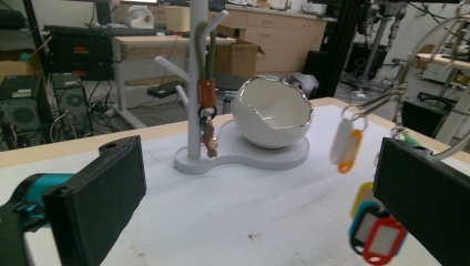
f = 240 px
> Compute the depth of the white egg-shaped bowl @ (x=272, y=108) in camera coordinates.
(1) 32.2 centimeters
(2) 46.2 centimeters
(2)
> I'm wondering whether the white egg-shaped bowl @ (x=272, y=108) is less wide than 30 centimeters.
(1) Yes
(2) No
(1)
